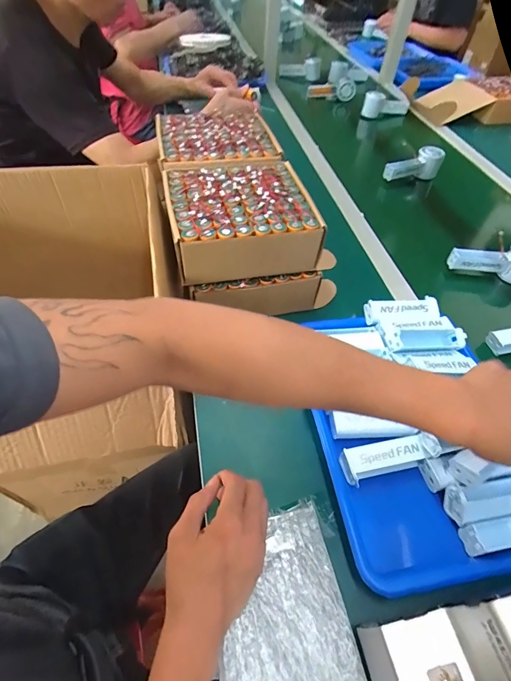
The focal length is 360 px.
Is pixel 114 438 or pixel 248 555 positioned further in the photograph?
pixel 114 438

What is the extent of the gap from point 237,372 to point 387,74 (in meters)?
1.419

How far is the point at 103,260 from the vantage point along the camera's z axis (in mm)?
788

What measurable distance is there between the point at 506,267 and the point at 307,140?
599 mm

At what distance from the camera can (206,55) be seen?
109.8 cm

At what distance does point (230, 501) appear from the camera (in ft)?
1.100

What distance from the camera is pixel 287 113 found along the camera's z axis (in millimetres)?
1069

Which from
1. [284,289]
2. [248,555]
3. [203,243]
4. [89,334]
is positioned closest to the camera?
[89,334]

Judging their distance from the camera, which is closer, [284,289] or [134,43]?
[284,289]

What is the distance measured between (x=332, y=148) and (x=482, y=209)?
61.5 cm

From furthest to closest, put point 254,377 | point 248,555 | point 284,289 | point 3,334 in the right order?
point 284,289
point 248,555
point 254,377
point 3,334

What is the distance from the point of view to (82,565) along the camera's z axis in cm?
53.3

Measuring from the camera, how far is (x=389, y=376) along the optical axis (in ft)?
0.912

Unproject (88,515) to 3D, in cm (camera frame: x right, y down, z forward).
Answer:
(-27.0, 28.3, 58.5)

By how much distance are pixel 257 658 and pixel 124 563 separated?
30.8 cm

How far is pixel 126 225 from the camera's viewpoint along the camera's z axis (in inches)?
29.52

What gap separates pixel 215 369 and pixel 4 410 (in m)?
0.121

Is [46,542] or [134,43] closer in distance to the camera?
[46,542]

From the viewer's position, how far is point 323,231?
475 mm

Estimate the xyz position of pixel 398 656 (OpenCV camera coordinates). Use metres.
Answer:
(0.104, 0.230, 0.263)

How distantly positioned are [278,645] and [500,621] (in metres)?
0.186

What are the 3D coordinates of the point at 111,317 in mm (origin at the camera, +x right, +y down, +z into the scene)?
(-91, -15, 229)

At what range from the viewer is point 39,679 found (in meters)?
0.304
